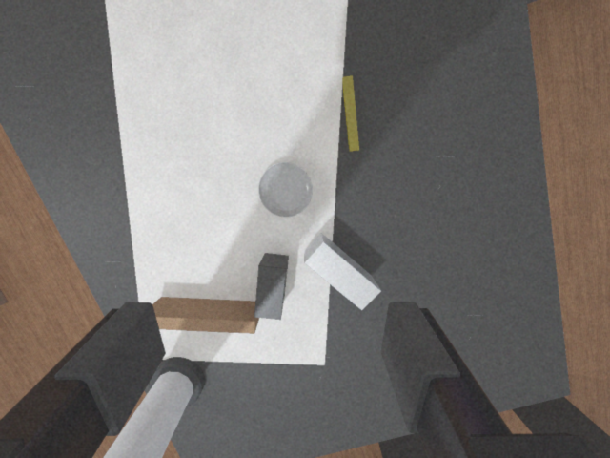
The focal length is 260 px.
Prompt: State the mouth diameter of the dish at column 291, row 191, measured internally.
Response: 77mm.

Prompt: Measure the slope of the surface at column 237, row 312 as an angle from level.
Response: 90 deg.

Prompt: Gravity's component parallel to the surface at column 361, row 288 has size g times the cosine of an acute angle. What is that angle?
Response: 90 deg.

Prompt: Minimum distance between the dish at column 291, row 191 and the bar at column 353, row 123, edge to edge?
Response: 69mm.

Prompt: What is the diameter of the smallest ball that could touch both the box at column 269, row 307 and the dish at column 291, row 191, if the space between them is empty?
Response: 62mm.

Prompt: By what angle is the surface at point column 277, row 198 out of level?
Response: 0 deg.

